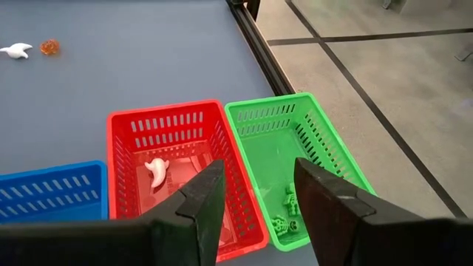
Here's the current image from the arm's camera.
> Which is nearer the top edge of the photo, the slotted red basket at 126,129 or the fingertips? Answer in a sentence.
The slotted red basket at 126,129 is closer to the top edge than the fingertips.
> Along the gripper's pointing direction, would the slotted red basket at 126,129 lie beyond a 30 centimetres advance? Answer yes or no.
No.
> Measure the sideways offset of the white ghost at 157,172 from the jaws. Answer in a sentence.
The lateral move that lines the hand up with the white ghost at 157,172 is 91 millimetres left.
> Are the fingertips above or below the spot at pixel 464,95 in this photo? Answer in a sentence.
The fingertips appear below the spot at pixel 464,95 in the photo.
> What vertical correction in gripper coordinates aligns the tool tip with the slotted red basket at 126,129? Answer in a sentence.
In the end effector's frame, the vertical correction needed to align with the slotted red basket at 126,129 is 26 millimetres down.
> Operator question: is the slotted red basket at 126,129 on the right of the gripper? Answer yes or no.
No.
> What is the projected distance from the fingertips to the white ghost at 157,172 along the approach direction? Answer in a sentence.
In the pointing direction, the distance still to close between the jaws and the white ghost at 157,172 is 123 millimetres.
